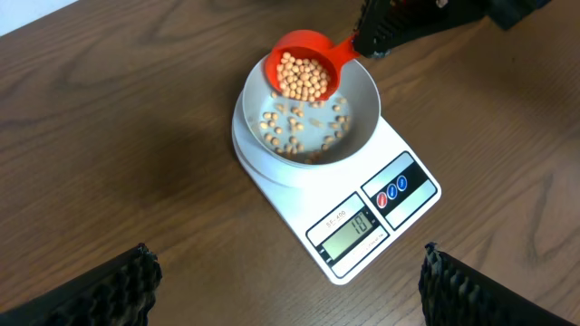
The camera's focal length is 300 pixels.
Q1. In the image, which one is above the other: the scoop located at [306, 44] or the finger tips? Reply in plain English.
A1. The scoop located at [306, 44] appears above the finger tips in the image.

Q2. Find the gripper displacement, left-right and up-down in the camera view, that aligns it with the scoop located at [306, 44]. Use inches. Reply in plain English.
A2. For a straight-on approach to the scoop located at [306, 44], shift the end effector 0.5 inches right and 2.1 inches up.

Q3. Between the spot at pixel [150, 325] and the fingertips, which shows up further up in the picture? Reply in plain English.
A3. In the picture, the fingertips appear further up.

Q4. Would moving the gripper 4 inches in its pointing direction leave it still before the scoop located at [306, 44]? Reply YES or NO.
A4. YES

